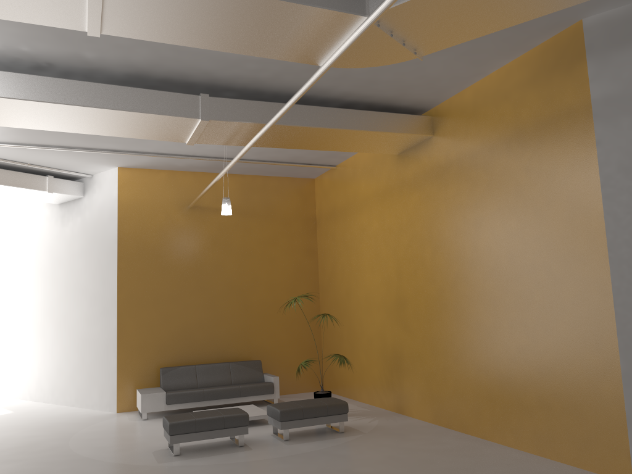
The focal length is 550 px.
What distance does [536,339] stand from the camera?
606 cm

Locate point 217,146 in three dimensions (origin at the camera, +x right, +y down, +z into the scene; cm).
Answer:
(-167, -154, 931)

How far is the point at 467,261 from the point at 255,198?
17.7 ft

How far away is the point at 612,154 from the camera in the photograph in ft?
17.3

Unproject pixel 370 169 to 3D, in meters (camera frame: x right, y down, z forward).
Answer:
(0.95, -1.19, 9.62)

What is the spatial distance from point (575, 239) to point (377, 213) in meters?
4.12

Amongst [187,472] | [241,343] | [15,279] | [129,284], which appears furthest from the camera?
[15,279]

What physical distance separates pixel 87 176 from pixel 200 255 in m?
2.71

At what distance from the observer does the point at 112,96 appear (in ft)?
20.3

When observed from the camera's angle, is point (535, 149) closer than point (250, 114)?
Yes

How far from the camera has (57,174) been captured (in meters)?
10.7

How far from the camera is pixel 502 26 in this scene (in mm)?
4830

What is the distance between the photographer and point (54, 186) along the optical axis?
10.5 m

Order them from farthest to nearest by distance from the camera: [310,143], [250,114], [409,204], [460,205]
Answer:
1. [409,204]
2. [310,143]
3. [460,205]
4. [250,114]

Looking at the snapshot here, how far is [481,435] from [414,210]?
10.8ft

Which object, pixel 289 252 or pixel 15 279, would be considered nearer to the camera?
pixel 289 252

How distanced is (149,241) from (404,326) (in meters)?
5.08

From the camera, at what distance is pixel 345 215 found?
412 inches

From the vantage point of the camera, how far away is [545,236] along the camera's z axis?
5.96 m

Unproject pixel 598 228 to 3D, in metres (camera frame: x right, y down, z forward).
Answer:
(2.76, -0.09, 5.34)

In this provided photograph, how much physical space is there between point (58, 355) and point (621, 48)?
10.9 meters

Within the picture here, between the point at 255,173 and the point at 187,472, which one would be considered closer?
the point at 187,472

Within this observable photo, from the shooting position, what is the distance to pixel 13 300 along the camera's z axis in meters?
12.4
